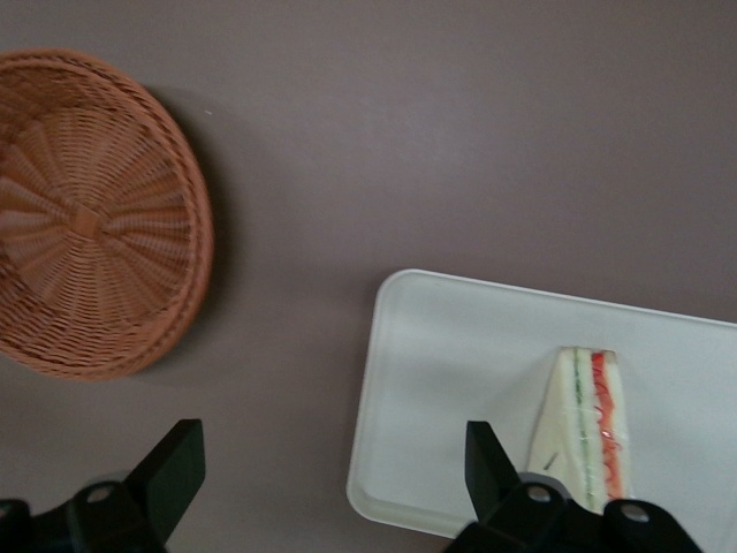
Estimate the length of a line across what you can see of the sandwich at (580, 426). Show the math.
Real span ≈ 8.0 cm
Edges: (538, 418), (627, 436)
Span in pixels = sqrt((627 - 538)^2 + (436 - 418)^2) = 91 px
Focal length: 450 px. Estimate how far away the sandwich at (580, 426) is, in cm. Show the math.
Distance = focal length * real span / span in pixels = 450 * 8.0 / 91 = 39.6 cm
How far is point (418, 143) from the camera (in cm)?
39.3
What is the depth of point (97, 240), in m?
0.435
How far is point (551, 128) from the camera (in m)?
0.377
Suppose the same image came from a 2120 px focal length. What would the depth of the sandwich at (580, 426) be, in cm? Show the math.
Distance = focal length * real span / span in pixels = 2120 * 8.0 / 91 = 186.4 cm
